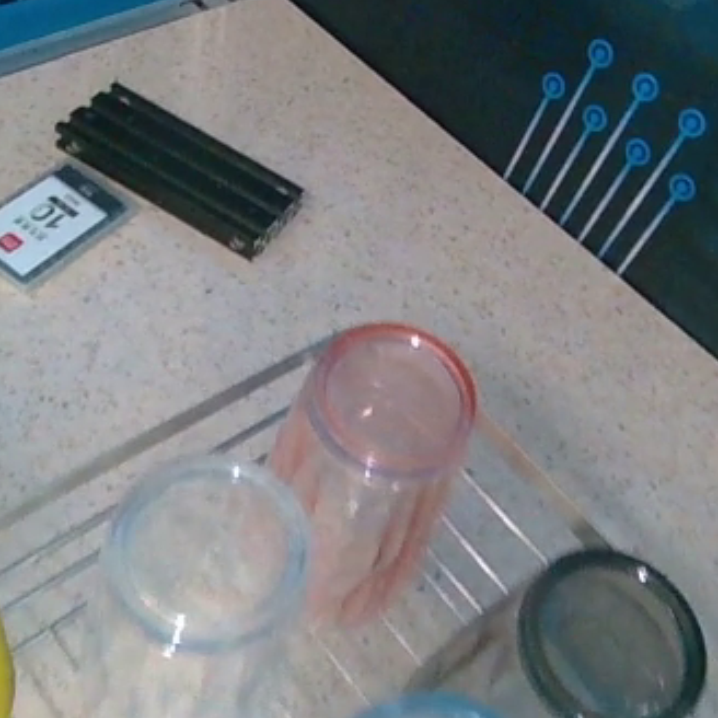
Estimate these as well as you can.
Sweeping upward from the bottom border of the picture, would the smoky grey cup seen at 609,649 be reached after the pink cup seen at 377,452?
No
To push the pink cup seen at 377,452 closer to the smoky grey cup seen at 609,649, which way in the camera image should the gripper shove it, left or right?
Right
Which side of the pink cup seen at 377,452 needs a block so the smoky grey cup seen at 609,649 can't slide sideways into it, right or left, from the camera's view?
Right
